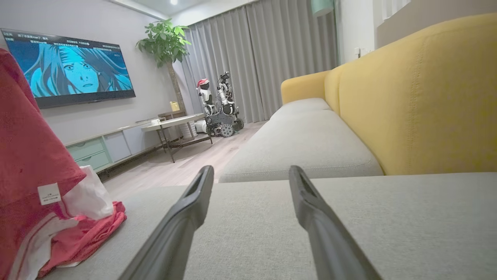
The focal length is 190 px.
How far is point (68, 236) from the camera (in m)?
0.348
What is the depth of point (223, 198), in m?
0.450
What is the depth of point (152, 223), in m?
0.408
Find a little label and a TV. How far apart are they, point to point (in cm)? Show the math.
Little label: at (49, 193), depth ≈ 31.3 cm
TV: at (74, 70), depth ≈ 205.7 cm
Offset in the image plane ≈ 191.1 cm
Depth offset = 205.7 − 31.3 = 174.4 cm
Total distance = √(offset in the image plane² + depth offset²) = √(191.1² + 174.4²) = 258.7 cm
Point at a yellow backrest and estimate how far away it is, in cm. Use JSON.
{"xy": [407, 97], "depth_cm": 46.4}
